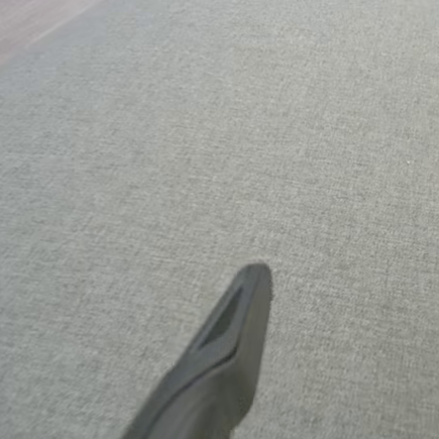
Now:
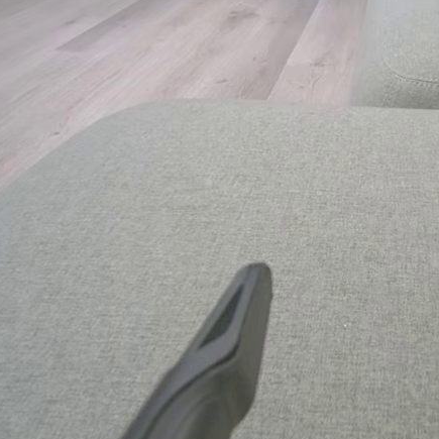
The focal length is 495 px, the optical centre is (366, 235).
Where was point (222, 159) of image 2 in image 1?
[287, 14]
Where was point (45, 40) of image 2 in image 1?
out of view
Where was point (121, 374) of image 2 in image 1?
[197, 172]
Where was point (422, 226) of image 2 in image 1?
out of view
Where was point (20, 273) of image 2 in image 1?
[95, 84]
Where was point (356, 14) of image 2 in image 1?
out of view
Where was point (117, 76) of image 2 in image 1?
out of view
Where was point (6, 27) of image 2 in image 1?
out of view
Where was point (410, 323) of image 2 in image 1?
out of view
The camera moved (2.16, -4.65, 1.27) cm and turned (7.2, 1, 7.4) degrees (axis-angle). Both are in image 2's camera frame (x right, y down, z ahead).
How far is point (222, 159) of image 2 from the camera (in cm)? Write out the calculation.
Same point in image 1: (287, 14)
Lens distortion: small
With the camera's turn undone = (287, 14) rotated by (-7.2, -1, -7.4) degrees = (259, 96)
Parallax in y = 96 − 159 = -63 px
Pixels from centre = 96 − 235 = -139 px
Depth = (focal length × move down − pixels from centre × move ahead) / parallax = (495 × (-4.65) − (-139) × 1.27) / (-63) = (-2301.75 − (-176.53)) / (-63) = -2125.22 / (-63) = 33.7 cm
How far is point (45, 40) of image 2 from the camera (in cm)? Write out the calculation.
Same point in image 1: out of view, so can't triangulate
Depth by eye ≈ 158.1 cm
